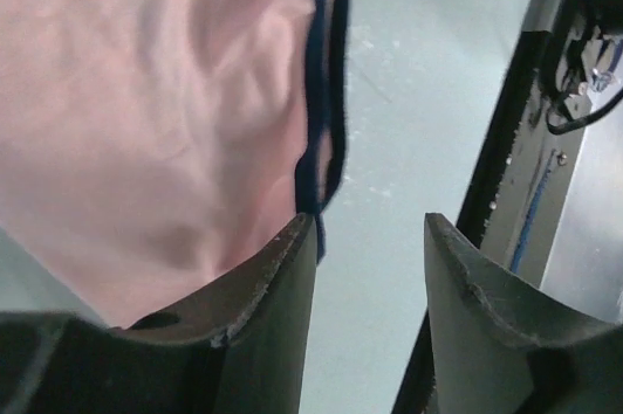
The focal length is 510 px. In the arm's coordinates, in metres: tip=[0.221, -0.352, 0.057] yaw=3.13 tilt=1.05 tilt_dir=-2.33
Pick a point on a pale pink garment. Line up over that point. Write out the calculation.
Pale pink garment: at (93, 2)
Going straight down, the gripper lands at: (263, 198)
Gap right in the picture ≈ -0.053 m
Gap up in the picture ≈ 0.063 m
Picture right, in the arm's axes = (cos(yaw), sin(yaw)) = (cos(3.13), sin(3.13)) = (-1.000, 0.012)
Picture up, in the arm's axes = (-sin(yaw), cos(yaw)) = (-0.012, -1.000)
Move = gap right × picture right + gap up × picture up = -0.053 × (-1.000, 0.012) + 0.063 × (-0.012, -1.000) = (0.052, -0.064) m
Goal = tip + move = (0.221, -0.352) + (0.052, -0.064) = (0.273, -0.416) m
Length of the move = √(0.052² + (-0.064)²) = 0.082 m
Lined up to begin with (within 0.02 m)? 0.082 ≥ 0.02, so no
